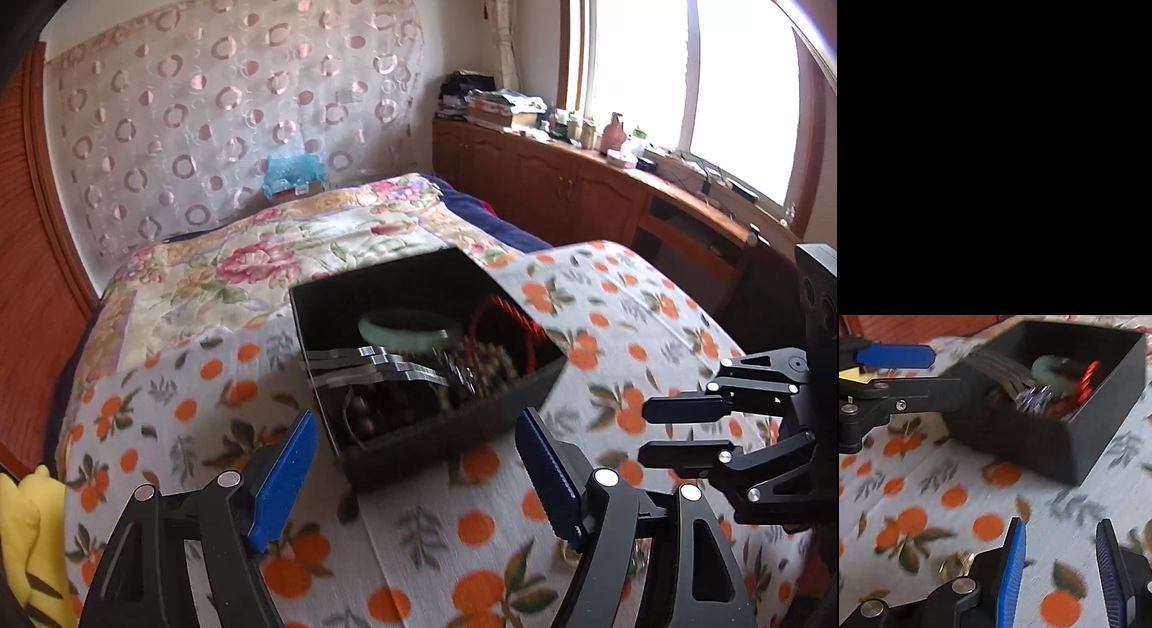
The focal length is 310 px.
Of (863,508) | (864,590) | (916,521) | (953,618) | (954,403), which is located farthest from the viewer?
(863,508)

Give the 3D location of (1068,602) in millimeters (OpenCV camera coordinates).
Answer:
(35, 69, 146)

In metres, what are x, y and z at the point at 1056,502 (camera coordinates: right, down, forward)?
(0.038, 0.020, 0.192)

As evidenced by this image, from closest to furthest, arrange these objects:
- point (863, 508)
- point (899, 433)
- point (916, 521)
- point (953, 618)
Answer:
1. point (953, 618)
2. point (916, 521)
3. point (863, 508)
4. point (899, 433)

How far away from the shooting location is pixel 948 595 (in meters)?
0.076

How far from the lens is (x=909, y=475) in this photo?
0.252 m

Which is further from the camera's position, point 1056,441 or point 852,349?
point 852,349

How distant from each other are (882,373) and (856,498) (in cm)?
26.0

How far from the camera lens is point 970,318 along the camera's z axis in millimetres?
1194

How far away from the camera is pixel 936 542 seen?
0.650ft

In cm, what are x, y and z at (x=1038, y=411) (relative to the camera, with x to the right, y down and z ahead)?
(2.9, -4.2, 20.8)

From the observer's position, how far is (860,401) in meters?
0.133

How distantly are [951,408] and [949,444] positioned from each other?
0.324 ft

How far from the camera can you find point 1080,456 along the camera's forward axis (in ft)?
0.580

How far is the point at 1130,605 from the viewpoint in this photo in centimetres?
7.0

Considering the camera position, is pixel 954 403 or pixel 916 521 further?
pixel 916 521

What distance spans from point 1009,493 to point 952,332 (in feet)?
3.697

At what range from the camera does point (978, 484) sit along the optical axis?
222 mm

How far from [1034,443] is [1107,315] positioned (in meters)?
1.203

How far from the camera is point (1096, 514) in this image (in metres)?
0.176

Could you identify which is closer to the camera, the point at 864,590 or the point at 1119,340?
the point at 864,590

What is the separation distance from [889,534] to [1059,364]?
203mm
